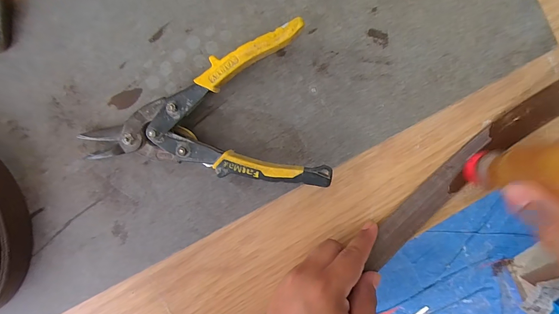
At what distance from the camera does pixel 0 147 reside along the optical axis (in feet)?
0.972

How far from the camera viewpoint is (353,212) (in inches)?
11.53

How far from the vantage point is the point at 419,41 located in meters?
0.272

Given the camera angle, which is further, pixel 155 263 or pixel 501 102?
pixel 155 263

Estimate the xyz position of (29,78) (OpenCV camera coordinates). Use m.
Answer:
(-0.251, -0.078, 0.283)

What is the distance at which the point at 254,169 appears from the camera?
0.260 metres

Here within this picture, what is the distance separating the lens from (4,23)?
0.277m

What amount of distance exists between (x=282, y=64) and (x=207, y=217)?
0.562ft

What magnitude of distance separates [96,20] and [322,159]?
0.845 feet

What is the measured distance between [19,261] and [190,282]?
186mm

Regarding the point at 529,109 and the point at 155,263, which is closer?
the point at 529,109

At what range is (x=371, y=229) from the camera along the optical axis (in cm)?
27.6

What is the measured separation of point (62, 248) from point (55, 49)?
0.685 feet

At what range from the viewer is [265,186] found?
0.952ft

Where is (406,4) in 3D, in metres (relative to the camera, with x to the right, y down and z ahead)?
(0.115, -0.139, 0.268)

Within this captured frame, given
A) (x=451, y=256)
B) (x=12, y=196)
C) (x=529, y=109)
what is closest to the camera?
(x=529, y=109)

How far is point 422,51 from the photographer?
274mm

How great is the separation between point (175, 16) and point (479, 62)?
0.937 feet

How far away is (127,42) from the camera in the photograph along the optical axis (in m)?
0.278

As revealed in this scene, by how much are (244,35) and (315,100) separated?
3.61 inches

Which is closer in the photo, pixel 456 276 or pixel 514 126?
pixel 514 126

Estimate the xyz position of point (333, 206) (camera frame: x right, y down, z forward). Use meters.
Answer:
(0.054, 0.050, 0.292)

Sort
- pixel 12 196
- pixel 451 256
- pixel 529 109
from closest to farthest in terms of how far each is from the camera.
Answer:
pixel 529 109 → pixel 12 196 → pixel 451 256
